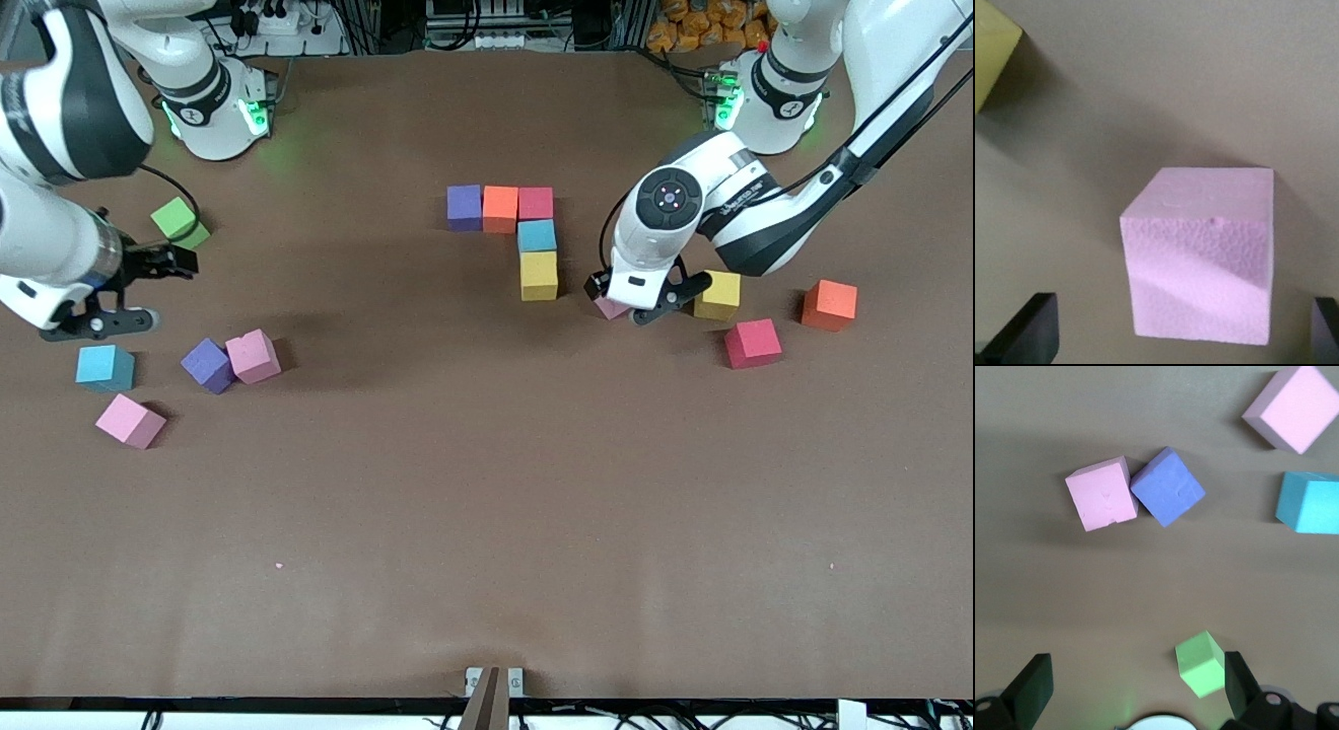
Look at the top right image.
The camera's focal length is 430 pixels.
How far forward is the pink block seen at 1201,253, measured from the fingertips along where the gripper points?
That'd be 0.011 meters.
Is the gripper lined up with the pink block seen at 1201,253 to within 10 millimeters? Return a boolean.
false
